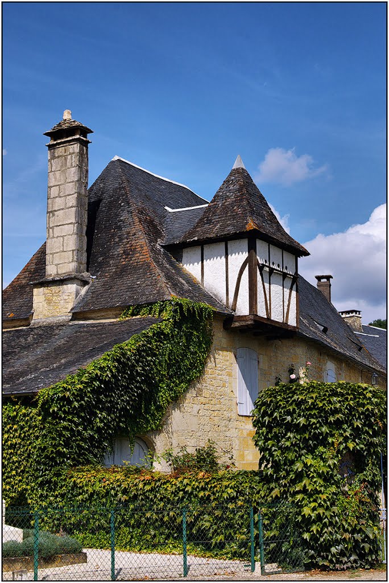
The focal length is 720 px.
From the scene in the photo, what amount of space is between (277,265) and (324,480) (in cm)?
739

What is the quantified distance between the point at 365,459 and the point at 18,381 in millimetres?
6116

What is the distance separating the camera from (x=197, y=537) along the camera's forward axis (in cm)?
1044

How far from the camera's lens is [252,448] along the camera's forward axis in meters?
16.1

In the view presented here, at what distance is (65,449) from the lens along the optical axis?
11.8 m

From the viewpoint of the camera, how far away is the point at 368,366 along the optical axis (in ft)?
77.3

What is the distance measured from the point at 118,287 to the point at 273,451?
20.8 ft

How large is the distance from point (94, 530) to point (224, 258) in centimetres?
712

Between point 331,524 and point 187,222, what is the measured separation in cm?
960

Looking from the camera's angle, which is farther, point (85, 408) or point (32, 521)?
point (85, 408)

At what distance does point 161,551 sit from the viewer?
408 inches

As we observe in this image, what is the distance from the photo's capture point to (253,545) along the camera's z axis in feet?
30.6

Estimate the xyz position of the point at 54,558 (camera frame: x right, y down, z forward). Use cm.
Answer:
(-177, 338, 913)

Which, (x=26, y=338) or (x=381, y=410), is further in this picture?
(x=26, y=338)

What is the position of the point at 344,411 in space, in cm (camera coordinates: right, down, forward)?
(208, 166, 999)

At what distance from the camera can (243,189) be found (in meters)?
16.9

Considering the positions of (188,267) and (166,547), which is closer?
(166,547)

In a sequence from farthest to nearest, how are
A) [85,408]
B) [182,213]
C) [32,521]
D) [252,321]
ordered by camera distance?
[182,213] > [252,321] > [85,408] > [32,521]

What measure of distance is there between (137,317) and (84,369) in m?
2.56

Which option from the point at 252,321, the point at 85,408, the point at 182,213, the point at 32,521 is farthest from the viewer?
the point at 182,213

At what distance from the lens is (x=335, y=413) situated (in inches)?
394

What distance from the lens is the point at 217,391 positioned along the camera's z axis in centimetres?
1525

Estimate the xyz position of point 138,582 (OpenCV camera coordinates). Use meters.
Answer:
(-0.65, 3.40, 8.42)
